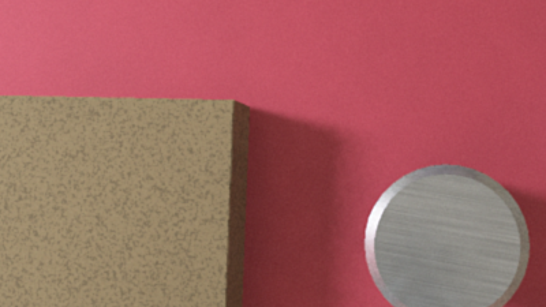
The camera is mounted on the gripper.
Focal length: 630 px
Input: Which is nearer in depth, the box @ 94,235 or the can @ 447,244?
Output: can
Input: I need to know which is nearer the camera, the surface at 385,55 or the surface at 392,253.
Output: surface at 392,253
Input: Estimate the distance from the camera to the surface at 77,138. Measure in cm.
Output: 39.0
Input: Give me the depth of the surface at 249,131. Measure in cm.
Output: 39.6
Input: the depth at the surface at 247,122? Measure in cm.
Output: 39.3
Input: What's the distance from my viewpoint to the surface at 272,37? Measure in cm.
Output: 39.6
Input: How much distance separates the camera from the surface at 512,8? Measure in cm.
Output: 36.0
